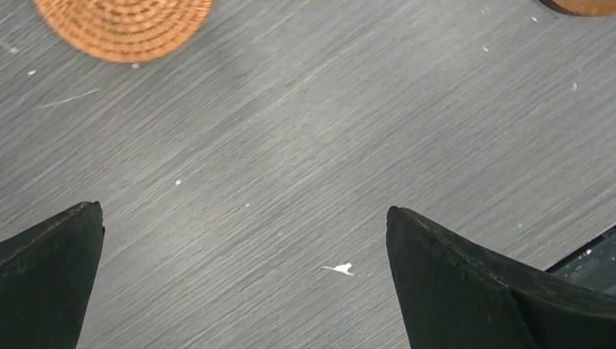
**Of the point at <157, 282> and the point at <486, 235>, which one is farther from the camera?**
point at <486, 235>

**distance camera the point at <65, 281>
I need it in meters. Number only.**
0.115

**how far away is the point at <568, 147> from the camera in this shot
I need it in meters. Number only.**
0.347

